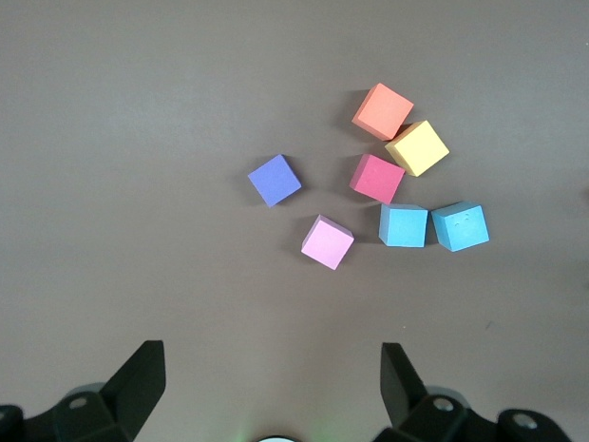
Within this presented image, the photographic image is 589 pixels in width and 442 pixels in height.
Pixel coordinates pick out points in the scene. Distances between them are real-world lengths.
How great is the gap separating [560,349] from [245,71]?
0.754m

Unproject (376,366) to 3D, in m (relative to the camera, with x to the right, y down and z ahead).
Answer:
(0.155, 0.274, 0.688)

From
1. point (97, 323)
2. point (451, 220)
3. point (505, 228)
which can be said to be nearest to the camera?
point (451, 220)

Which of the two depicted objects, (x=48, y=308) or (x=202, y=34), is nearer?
(x=202, y=34)

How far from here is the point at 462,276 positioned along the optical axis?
655 mm

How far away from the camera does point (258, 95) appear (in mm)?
604

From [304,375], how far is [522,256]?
45.2 centimetres

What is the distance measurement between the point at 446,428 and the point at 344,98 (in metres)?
0.571

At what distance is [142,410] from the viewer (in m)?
0.131

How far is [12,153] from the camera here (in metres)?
0.624

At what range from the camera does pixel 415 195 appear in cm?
63.1

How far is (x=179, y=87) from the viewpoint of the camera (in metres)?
0.602

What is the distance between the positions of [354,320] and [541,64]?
529mm

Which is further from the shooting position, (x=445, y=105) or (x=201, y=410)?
(x=201, y=410)

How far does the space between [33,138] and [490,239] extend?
80.5cm

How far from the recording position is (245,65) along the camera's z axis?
1.953 ft

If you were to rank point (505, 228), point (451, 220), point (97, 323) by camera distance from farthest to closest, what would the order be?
point (97, 323)
point (505, 228)
point (451, 220)

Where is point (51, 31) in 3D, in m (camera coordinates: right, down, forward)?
(-0.389, -0.303, 0.589)

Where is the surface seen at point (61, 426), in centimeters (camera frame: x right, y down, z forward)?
(-6.2, 5.4, 9.6)

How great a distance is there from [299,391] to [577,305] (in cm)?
53.5

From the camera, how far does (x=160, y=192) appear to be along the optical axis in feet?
2.079

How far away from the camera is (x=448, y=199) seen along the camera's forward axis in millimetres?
631

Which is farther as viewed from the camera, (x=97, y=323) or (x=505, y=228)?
(x=97, y=323)
